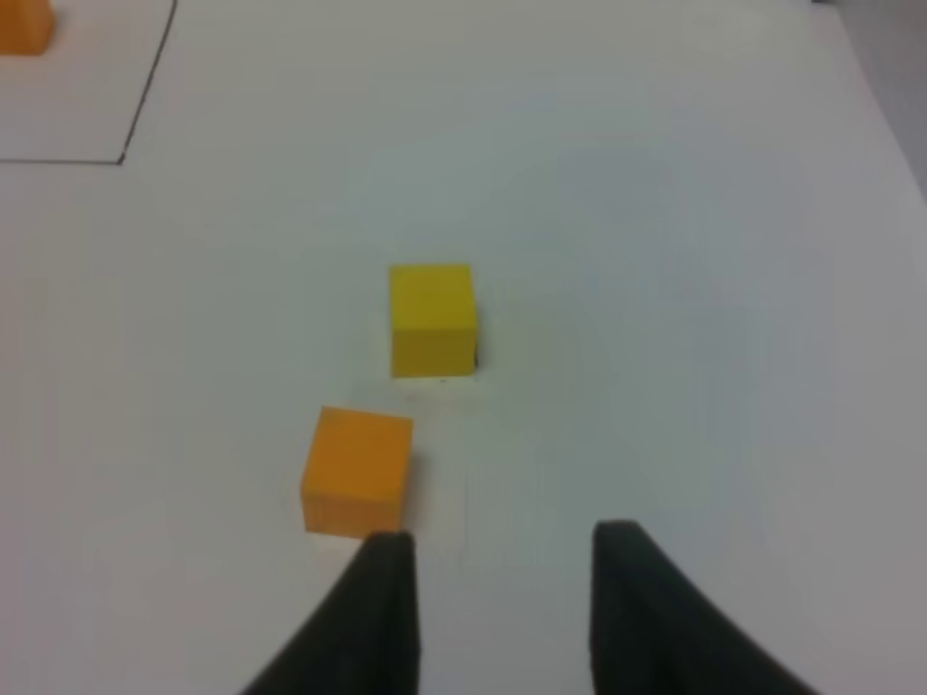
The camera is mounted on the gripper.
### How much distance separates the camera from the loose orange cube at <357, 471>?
The loose orange cube at <357, 471> sits about 35.3 cm away.

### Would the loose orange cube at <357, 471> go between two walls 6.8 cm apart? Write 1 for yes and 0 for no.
1

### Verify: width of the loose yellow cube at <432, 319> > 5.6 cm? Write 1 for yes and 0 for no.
0

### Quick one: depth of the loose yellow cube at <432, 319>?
Roughly 40.2 cm from the viewpoint.

